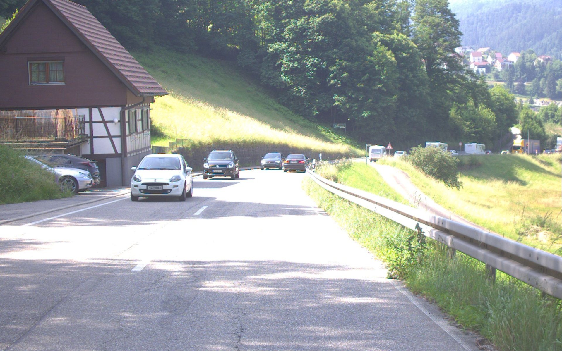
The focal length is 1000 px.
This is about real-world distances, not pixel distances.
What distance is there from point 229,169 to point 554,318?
49.2 m

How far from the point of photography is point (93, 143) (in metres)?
43.6

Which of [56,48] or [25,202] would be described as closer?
[25,202]

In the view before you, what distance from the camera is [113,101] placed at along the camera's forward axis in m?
43.3

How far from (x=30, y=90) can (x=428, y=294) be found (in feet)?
115

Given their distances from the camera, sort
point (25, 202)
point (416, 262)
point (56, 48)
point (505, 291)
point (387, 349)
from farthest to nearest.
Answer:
point (56, 48)
point (25, 202)
point (416, 262)
point (505, 291)
point (387, 349)

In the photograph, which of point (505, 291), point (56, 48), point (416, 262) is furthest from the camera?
point (56, 48)

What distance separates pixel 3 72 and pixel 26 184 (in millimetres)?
14371

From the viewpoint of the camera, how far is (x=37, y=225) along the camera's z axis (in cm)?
2061

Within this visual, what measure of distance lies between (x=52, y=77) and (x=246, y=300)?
34809mm

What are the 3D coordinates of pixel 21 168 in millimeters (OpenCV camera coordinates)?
(-7970, -122, 31066)

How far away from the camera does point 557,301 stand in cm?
764

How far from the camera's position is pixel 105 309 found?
986cm

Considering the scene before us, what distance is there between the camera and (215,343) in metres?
8.10

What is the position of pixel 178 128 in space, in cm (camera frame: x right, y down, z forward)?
(-745, -319, 7424)

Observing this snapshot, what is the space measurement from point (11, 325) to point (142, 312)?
4.31 ft

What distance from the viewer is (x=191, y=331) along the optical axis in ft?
28.7

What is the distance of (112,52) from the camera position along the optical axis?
42798 mm

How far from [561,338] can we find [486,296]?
8.46 feet

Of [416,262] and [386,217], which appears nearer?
[416,262]

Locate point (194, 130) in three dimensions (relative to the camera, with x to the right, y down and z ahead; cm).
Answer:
(-644, -317, 7592)

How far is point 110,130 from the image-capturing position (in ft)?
143

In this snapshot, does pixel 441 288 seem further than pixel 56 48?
No
